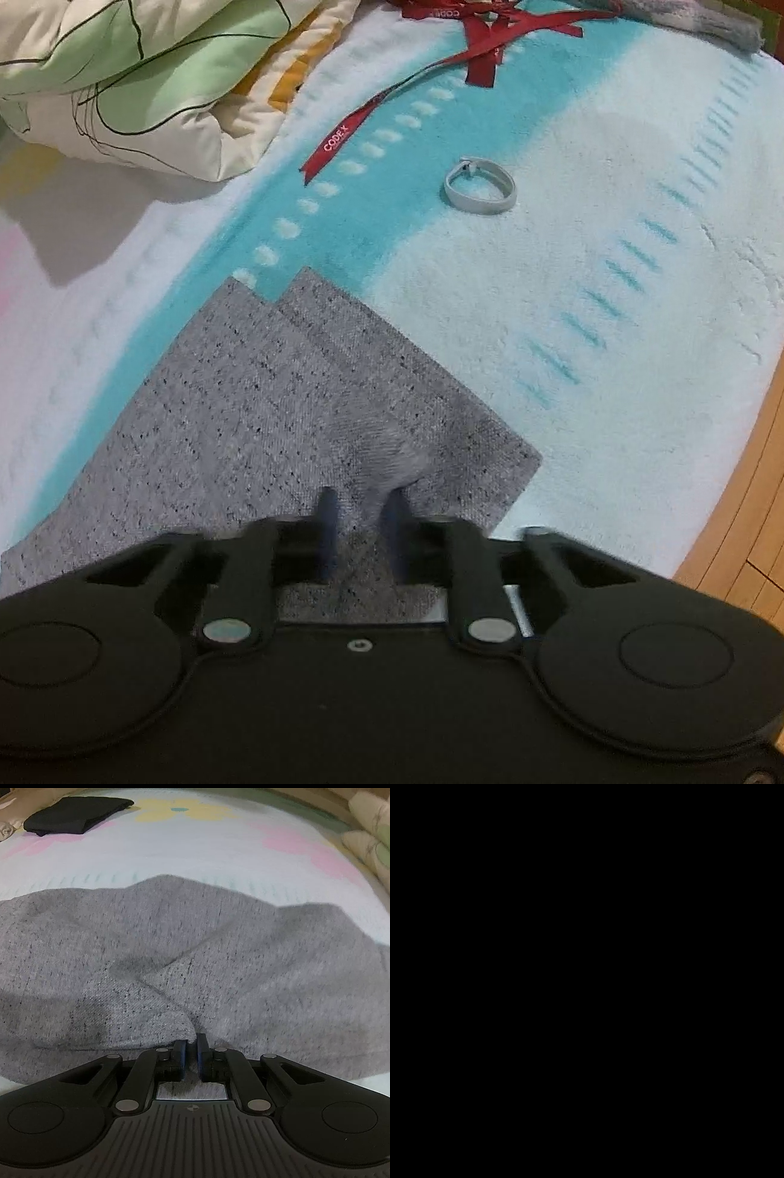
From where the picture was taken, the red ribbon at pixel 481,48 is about 210mm away.
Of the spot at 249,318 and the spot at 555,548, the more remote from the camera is the spot at 249,318.
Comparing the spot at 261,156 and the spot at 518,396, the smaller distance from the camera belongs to the spot at 518,396.
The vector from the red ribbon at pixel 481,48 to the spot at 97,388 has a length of 295mm.
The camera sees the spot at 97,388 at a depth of 202mm.
